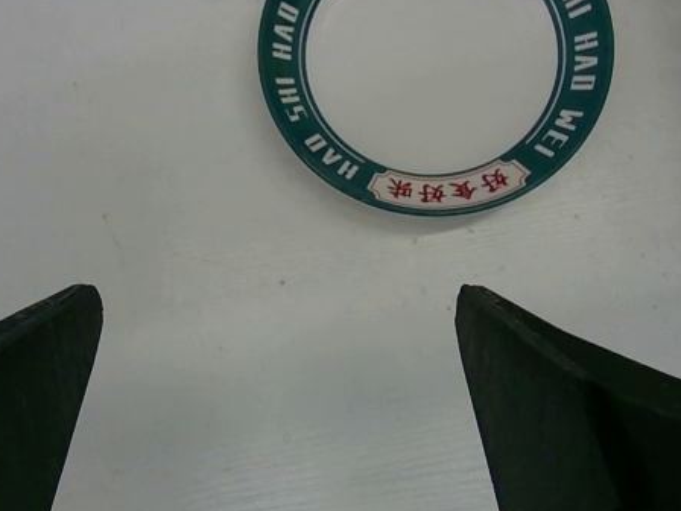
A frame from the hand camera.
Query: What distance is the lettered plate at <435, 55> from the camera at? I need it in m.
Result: 0.363m
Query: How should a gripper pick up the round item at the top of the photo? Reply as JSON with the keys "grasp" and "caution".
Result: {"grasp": "pinch the rim from the side nearest the gripper", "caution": "close gently and keep it level, as it may be breakable or slippery"}
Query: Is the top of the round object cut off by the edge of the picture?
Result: Yes, its upper part runs out of the frame.
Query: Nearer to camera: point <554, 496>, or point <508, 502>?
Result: point <554, 496>
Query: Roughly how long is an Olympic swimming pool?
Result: An Olympic swimming pool is 50 metres long.
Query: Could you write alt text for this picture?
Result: A white plate with a green lettered rim sits on a pale surface, with two dark gripper fingers in the foreground.
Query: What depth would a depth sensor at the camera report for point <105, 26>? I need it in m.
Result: 0.383m
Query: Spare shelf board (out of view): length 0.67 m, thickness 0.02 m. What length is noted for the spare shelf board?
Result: The spare shelf board is noted as 0.67 m long.
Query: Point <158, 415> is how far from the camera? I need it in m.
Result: 0.359m
